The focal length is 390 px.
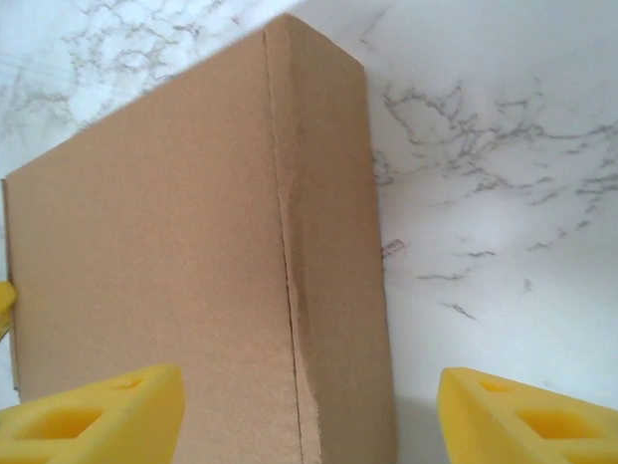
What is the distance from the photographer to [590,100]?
0.12 metres

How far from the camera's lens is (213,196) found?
138mm

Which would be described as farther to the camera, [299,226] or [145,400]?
[299,226]

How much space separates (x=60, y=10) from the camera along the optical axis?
341 millimetres

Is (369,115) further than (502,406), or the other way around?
(369,115)

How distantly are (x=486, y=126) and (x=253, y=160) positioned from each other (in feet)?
0.26

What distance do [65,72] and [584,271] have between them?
398 mm

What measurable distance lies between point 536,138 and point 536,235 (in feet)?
0.10

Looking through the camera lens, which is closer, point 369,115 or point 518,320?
point 518,320

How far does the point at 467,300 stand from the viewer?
13.8 cm

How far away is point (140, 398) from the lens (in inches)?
2.88

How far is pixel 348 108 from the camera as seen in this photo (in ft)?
0.47

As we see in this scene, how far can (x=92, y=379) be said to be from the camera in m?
0.21

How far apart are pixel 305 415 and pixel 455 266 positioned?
7.2cm

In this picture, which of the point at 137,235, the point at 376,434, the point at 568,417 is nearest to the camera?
the point at 568,417

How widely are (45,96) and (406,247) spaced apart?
38.4 centimetres

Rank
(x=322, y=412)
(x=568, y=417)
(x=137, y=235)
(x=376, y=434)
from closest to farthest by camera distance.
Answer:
(x=568, y=417), (x=322, y=412), (x=376, y=434), (x=137, y=235)

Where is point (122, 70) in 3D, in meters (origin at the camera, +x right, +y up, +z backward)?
(-0.133, 0.115, -0.277)

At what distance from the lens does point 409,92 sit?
149mm

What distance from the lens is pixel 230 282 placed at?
135 mm

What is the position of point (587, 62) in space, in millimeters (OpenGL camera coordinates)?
(82, 50, -115)

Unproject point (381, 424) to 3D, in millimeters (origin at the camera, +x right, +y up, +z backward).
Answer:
(27, -73, -147)

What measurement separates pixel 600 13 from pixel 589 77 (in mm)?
18
